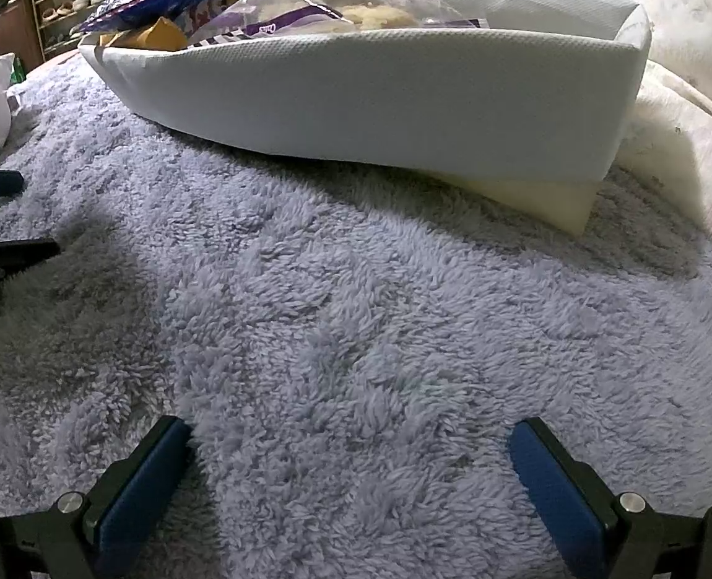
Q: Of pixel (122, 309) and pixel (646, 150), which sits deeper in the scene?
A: pixel (646, 150)
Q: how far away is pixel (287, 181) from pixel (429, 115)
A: 8 cm
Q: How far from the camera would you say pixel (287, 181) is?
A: 18 cm
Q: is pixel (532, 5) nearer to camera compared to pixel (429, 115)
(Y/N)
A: N
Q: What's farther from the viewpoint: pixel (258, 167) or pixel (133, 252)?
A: pixel (258, 167)
